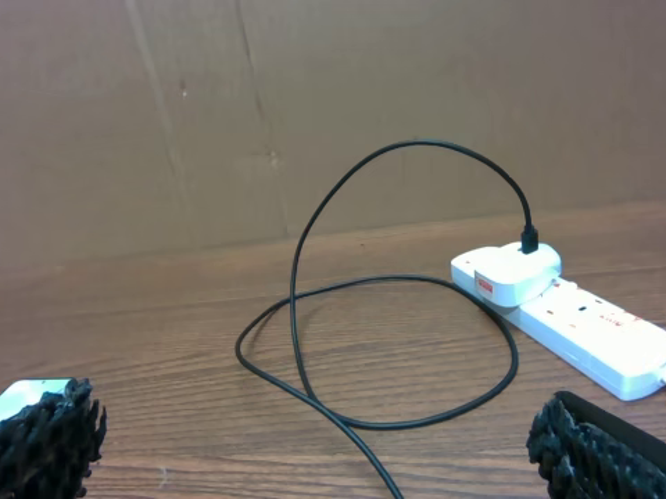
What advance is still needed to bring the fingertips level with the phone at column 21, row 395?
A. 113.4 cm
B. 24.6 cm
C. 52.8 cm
B.
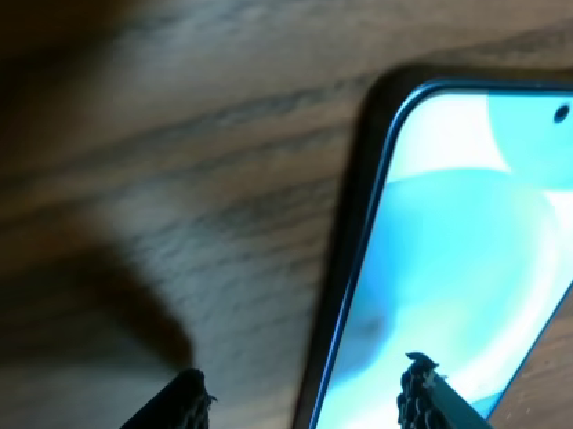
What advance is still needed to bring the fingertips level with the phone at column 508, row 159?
1.5 cm
